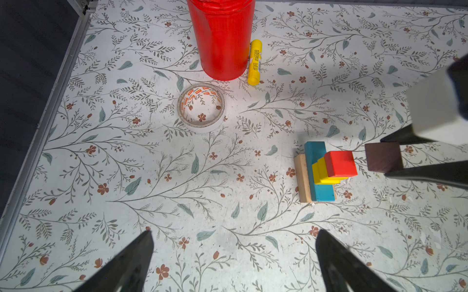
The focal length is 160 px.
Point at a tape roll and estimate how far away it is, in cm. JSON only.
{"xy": [200, 102], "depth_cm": 34.1}
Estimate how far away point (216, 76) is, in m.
0.352
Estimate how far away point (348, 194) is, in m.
0.293
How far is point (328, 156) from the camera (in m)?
0.216
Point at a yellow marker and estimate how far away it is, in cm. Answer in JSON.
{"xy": [256, 47], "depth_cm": 35.8}
